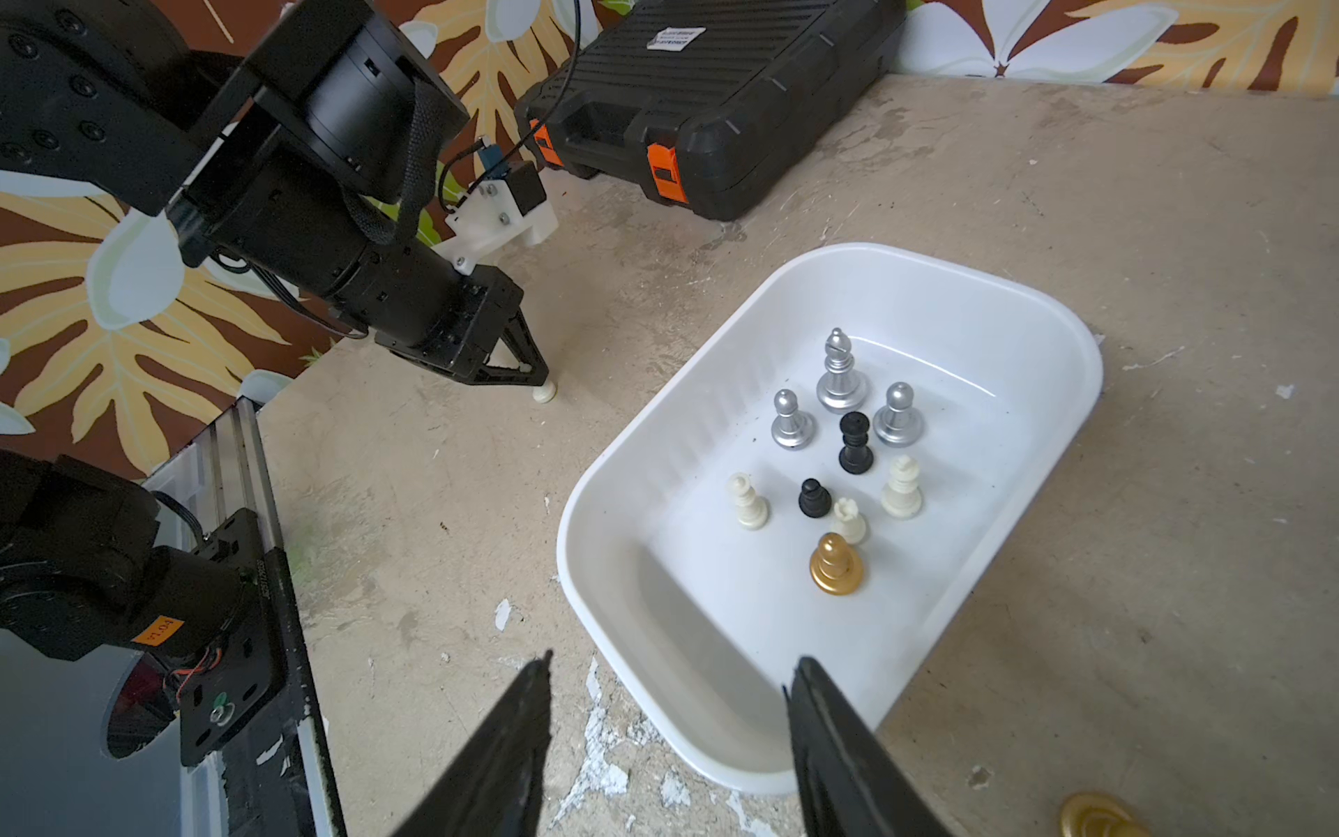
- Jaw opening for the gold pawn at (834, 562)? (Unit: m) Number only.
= 0.028
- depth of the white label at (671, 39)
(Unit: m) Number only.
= 0.516
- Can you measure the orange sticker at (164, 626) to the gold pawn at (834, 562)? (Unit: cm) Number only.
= 44.0
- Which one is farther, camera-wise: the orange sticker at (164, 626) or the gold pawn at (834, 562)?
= orange sticker
